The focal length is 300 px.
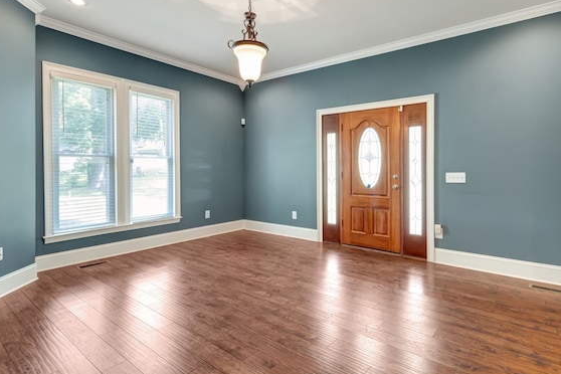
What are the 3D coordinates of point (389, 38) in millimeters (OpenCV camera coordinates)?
(1495, -2022, 3939)

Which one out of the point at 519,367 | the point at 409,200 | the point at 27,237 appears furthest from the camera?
the point at 409,200

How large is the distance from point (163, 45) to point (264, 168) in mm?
2640

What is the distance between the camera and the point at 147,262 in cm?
403

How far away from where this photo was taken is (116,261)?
4.09m

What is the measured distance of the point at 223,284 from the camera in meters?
3.25

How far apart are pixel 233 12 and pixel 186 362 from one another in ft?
11.1

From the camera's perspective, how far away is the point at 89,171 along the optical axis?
161 inches

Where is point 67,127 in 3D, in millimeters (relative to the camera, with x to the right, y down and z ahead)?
(-2667, -754, 3863)

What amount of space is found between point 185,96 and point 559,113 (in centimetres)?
514

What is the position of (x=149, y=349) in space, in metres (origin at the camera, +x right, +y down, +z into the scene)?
(-0.89, 1.10, 2.06)

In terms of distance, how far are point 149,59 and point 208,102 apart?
46.1 inches

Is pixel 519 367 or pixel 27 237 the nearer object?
pixel 519 367

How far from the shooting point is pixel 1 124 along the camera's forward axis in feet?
9.87

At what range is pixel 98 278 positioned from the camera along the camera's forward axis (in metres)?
3.45

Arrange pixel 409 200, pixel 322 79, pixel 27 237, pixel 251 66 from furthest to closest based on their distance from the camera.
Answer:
1. pixel 322 79
2. pixel 409 200
3. pixel 27 237
4. pixel 251 66

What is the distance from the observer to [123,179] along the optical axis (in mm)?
4388

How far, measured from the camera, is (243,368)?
1838 mm

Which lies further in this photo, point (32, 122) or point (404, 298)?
point (32, 122)

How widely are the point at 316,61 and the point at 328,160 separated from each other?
1.65 metres

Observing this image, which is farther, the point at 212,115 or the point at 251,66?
the point at 212,115

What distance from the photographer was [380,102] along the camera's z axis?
4.26 m

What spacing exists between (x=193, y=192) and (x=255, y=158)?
4.66 ft
